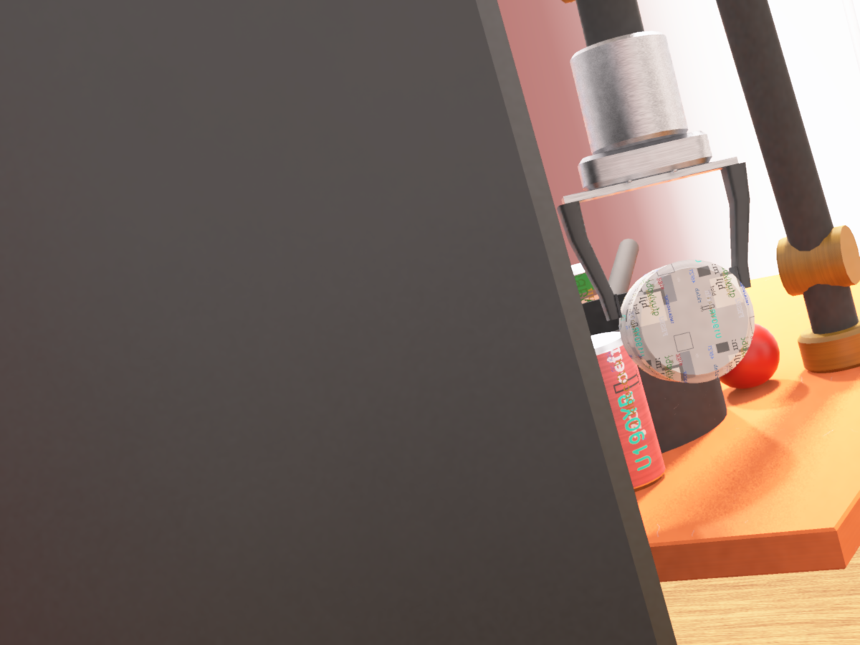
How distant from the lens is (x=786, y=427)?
121.6 cm

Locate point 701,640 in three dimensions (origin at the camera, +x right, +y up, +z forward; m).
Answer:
(0.601, -0.705, 3.204)

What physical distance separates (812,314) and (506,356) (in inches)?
29.28

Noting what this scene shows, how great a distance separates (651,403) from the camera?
4.073 feet

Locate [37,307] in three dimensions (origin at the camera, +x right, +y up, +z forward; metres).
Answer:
(-0.229, 0.009, 0.843)

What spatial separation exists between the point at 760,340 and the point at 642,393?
23.8 cm

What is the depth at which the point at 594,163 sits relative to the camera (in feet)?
3.454

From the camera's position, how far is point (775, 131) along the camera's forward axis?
1.310 m

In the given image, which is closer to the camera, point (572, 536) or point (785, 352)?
point (572, 536)

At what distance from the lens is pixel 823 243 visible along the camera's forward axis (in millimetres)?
1333

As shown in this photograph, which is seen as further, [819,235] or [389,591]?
[819,235]

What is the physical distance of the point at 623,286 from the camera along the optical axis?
144.9cm

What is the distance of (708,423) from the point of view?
127.2cm

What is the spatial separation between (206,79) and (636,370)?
53.7 cm

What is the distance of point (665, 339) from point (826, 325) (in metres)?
0.390

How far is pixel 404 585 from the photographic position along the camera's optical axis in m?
0.761

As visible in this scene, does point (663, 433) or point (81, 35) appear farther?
point (663, 433)
